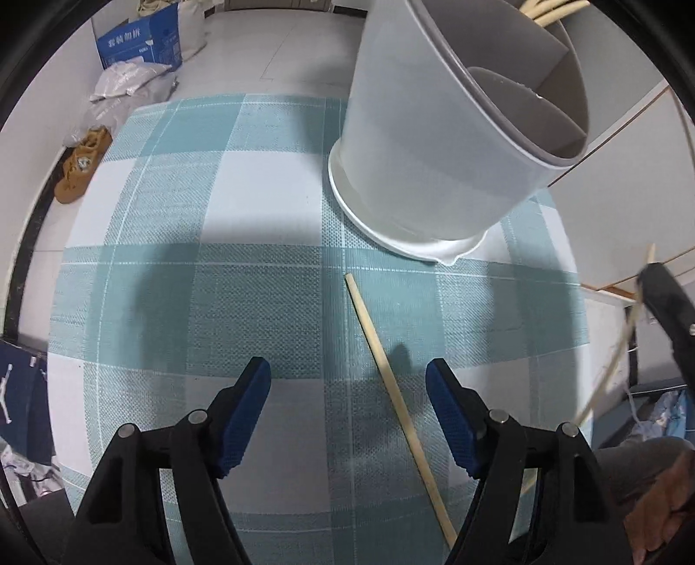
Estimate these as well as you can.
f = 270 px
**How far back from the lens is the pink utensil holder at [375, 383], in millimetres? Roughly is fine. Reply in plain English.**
I'd need a view that shows the pink utensil holder, and this one doesn't.

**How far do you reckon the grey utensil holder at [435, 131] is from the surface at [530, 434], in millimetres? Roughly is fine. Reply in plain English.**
Just about 107 millimeters.

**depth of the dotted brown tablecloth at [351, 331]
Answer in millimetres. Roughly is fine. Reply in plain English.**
I can't tell, because I don't see any dotted brown tablecloth.

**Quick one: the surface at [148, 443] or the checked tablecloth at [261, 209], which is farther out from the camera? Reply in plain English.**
That's the checked tablecloth at [261, 209].

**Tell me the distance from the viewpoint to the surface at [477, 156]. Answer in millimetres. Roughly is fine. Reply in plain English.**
Approximately 73 millimeters.

